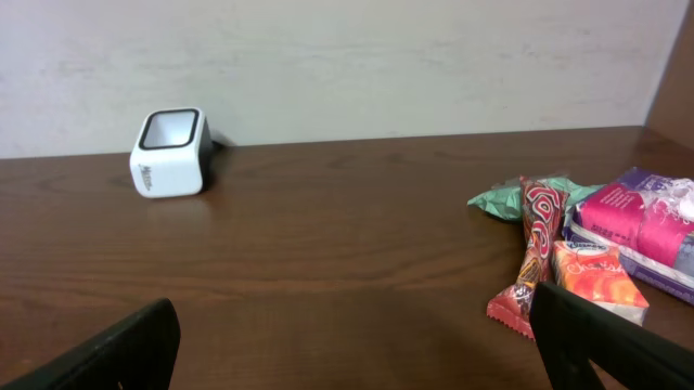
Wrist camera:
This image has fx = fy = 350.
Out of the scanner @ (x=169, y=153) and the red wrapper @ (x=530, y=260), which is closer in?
The red wrapper
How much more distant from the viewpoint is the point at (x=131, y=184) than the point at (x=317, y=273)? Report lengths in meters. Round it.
0.16 metres
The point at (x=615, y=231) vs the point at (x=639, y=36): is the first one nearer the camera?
Yes
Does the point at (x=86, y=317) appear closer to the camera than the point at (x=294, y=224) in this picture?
Yes
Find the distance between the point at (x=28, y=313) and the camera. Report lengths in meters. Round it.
0.31 metres
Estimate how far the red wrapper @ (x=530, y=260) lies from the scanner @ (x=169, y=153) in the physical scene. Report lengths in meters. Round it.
0.41 metres
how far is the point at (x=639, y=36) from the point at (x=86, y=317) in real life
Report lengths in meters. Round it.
0.79 metres
